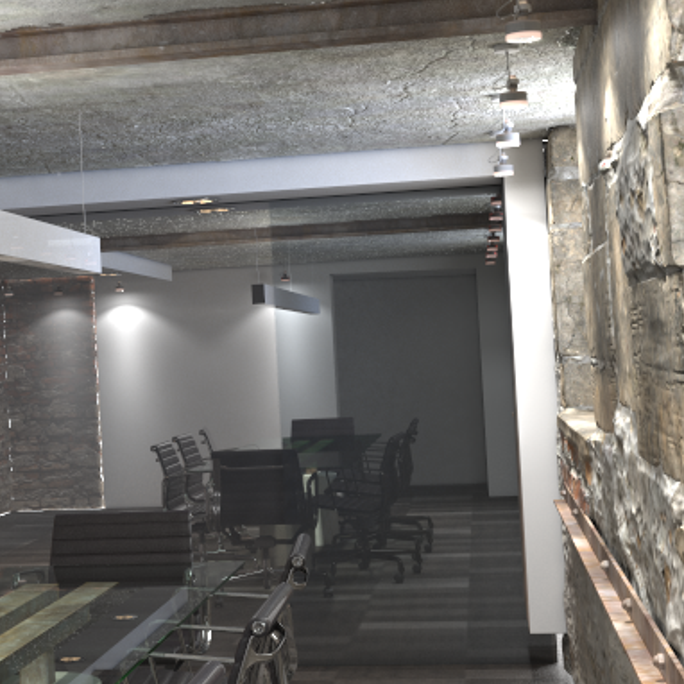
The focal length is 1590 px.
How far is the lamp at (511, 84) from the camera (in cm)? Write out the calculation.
Opposite edges: (504, 38), (510, 107)
Actual span: about 18.8 cm
Span in pixels = sqrt((510 - 504)^2 + (107 - 38)^2) = 69 px
Depth = focal length * actual span / span in pixels = 1590 * 18.8 / 69 = 433.2 cm
